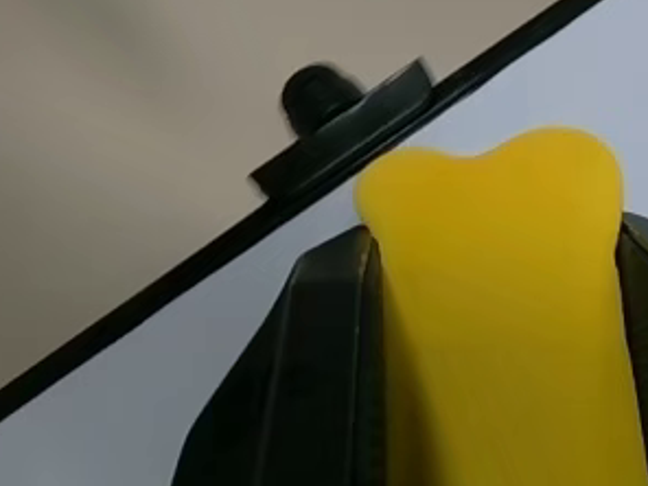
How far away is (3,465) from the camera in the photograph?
0.429 feet

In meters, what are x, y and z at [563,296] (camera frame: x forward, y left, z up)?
(0.090, -0.025, -0.006)

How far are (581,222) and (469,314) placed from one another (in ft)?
0.053

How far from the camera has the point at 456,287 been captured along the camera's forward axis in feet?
0.303

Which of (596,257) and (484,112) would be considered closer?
(596,257)

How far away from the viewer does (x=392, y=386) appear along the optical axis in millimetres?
91

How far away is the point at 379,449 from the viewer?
2.90 inches

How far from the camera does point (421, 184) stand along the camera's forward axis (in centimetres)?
9.8

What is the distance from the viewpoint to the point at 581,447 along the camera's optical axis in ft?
0.277

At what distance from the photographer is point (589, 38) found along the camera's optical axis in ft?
0.435

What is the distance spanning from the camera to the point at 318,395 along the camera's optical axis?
0.071 meters

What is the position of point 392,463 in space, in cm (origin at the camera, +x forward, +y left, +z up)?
(8.9, -0.7, -2.2)

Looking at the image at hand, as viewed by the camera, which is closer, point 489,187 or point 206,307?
point 489,187

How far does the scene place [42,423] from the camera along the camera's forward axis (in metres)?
0.132

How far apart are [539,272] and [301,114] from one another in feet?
0.200

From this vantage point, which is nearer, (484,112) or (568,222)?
(568,222)

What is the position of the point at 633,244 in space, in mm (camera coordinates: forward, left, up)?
(89, -33, 0)

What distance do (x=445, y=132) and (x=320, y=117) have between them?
0.020m

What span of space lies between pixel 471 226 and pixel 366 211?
0.012m
